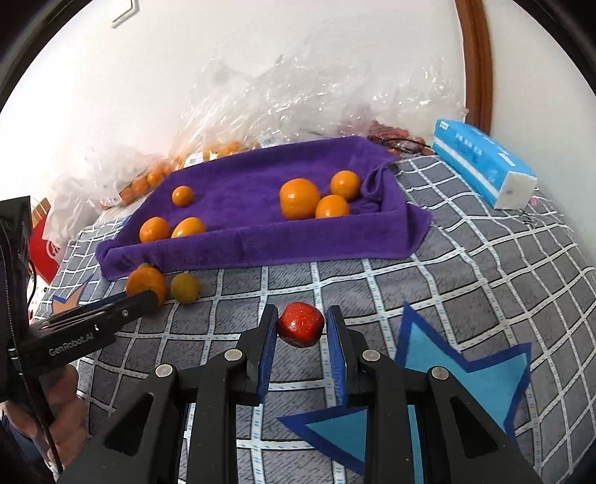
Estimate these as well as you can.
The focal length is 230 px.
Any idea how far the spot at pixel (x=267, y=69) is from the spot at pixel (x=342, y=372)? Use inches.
Around 19.8 inches
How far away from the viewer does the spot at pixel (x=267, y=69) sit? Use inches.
Around 13.7 inches
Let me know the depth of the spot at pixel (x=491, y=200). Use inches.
Around 7.6 inches
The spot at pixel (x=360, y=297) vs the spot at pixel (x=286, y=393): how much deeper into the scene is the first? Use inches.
Around 1.5 inches
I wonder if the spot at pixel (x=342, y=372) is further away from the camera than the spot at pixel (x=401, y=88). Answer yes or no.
No
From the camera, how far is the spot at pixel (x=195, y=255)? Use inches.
Around 7.6 inches
